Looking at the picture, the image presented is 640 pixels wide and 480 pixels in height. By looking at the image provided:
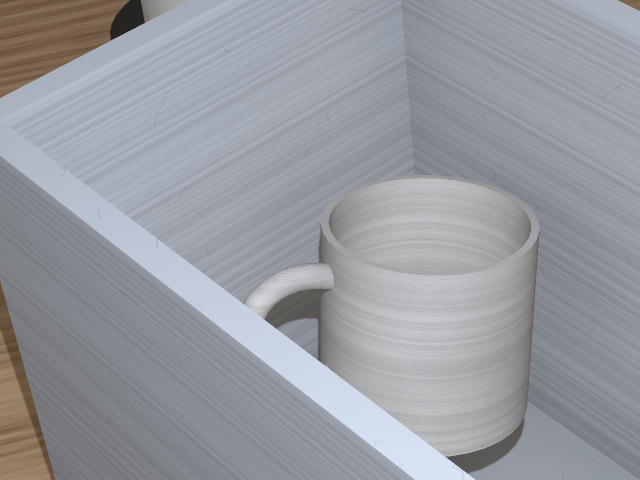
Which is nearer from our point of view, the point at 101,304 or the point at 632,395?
the point at 101,304

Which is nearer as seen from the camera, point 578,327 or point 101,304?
point 101,304

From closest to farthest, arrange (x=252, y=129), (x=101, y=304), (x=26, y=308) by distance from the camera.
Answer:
1. (x=101, y=304)
2. (x=26, y=308)
3. (x=252, y=129)

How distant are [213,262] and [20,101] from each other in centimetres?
12.6

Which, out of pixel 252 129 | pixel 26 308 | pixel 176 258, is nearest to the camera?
pixel 176 258

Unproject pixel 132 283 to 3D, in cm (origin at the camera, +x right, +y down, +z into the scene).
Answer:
(-5.8, 1.3, 55.8)

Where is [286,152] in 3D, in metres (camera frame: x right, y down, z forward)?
(-0.013, -0.034, 0.712)

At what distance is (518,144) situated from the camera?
70.0 centimetres

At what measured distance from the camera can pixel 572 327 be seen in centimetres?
73.3

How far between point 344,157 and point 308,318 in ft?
0.247

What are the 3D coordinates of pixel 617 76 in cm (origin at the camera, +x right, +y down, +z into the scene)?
(10.4, -5.7, 63.3)

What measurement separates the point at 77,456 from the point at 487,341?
161 millimetres

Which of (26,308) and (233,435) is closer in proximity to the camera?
(233,435)

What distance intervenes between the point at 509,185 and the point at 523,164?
0.056 ft

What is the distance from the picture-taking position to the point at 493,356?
66.7 centimetres

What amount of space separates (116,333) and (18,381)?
256mm

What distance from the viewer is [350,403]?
49.3 cm

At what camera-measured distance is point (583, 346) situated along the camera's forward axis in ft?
2.405

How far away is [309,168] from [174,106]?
0.083 m

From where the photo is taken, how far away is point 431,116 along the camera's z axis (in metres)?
0.739

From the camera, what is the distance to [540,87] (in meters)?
0.671

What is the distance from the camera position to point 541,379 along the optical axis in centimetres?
77.1

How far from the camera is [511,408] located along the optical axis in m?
0.687
